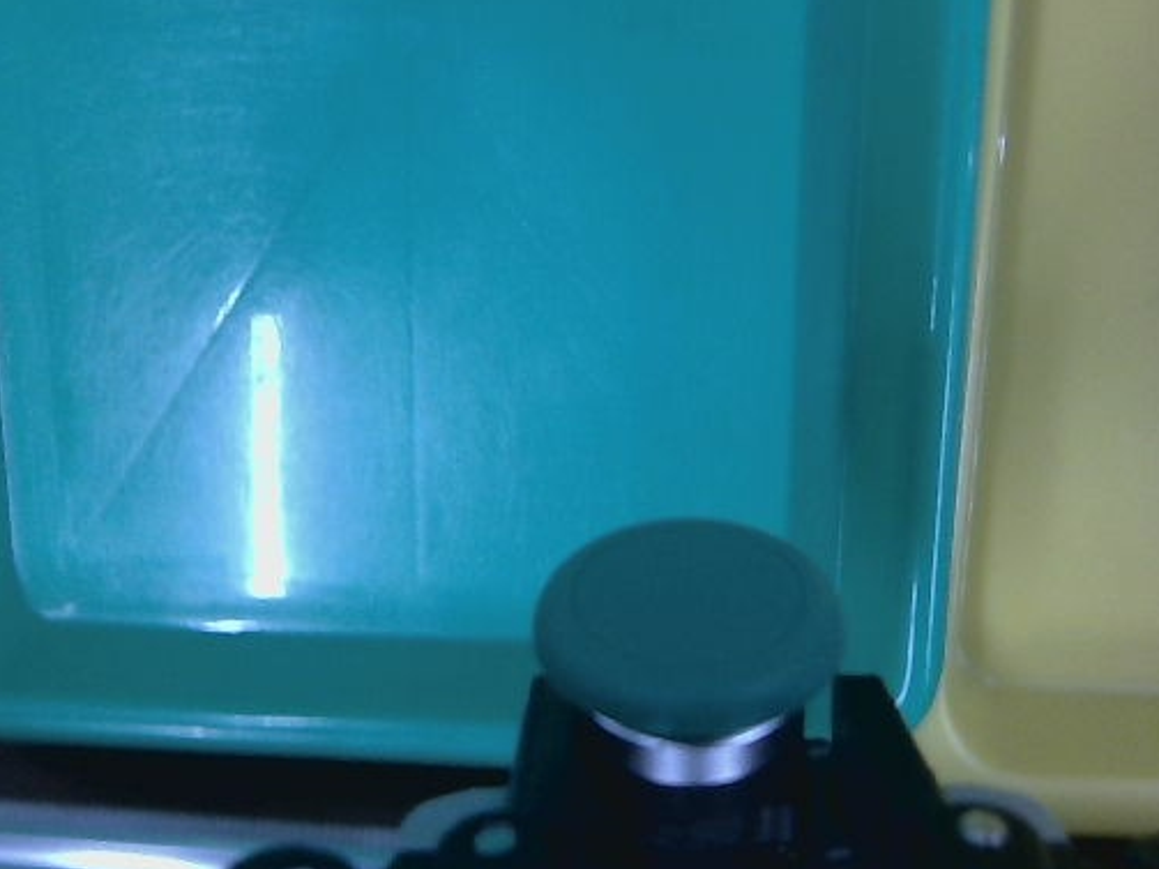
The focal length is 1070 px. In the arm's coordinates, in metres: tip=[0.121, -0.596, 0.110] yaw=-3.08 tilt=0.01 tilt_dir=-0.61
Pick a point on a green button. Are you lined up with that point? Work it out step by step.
Green button: pixel (685, 630)
Going straight down, the gripper lands at: (705, 741)
Error right in the picture ≈ -0.003 m
Error up in the picture ≈ 0.027 m
Picture right, in the arm's axes = (cos(yaw), sin(yaw)) = (cos(-3.08), sin(-3.08)) = (-0.998, -0.062)
Picture up, in the arm's axes = (-sin(yaw), cos(yaw)) = (0.062, -0.998)
Move = error right · picture right + error up · picture up = -0.003 · (-0.998, -0.062) + 0.027 · (0.062, -0.998) = (0.005, -0.027) m
Target = tip + move = (0.121, -0.596) + (0.005, -0.027) = (0.126, -0.623) m
Length of the move = √(0.005² + (-0.027)²) = 0.027 m
Lined up (within 0.02 m)? 0.027 ≥ 0.02, so no
